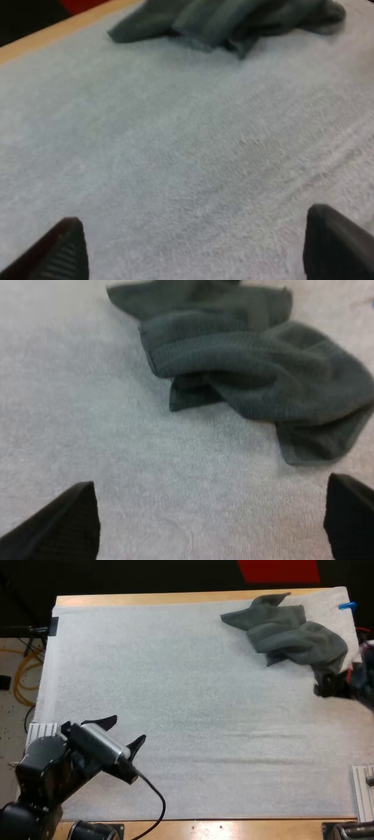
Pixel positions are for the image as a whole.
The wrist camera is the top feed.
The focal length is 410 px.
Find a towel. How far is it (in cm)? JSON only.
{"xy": [230, 8], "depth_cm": 56.4}
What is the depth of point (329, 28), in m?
0.605
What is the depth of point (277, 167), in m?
0.443
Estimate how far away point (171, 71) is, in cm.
55.4
